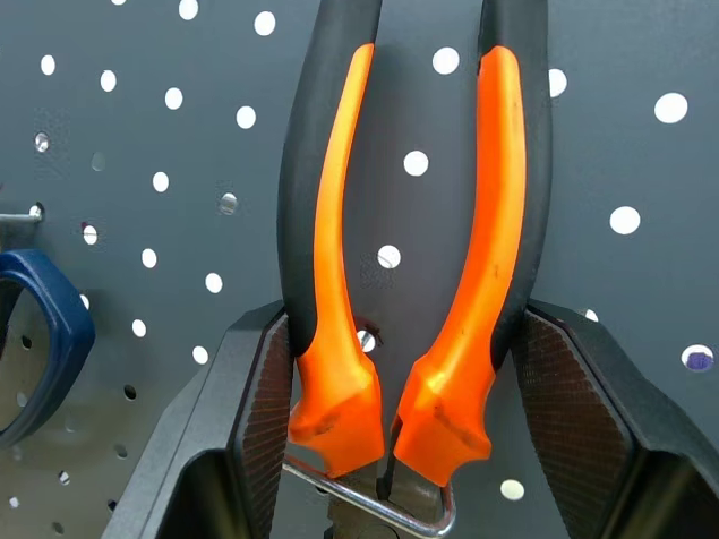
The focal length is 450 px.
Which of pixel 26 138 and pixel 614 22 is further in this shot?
pixel 26 138

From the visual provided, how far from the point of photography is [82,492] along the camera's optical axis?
17.0cm

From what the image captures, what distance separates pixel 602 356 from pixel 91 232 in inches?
6.02

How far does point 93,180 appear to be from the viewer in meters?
0.146

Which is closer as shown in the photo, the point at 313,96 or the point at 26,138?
the point at 313,96

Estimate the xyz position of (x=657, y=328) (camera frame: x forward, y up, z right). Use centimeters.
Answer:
(10.5, -1.4, 7.0)

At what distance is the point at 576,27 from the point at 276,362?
98 millimetres

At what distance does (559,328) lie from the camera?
0.255ft

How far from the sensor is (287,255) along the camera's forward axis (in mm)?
85

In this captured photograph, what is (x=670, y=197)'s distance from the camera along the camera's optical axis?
10.1 cm

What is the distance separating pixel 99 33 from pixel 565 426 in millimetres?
165

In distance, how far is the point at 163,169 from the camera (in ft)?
0.448

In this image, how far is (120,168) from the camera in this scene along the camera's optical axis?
5.58 inches

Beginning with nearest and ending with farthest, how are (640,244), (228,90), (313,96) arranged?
(313,96)
(640,244)
(228,90)

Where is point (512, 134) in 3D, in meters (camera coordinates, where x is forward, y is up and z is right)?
(0.082, 0.025, 0.028)

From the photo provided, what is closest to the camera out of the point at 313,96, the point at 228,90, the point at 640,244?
the point at 313,96

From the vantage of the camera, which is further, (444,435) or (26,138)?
(26,138)

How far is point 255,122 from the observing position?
126 millimetres

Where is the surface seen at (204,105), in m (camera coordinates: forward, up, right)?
(0.130, 0.048, -0.045)

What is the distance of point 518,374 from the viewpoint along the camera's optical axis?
0.092 m

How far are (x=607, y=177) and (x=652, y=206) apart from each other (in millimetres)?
12

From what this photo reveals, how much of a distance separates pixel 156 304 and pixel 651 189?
142 millimetres

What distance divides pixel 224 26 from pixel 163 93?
0.028 meters
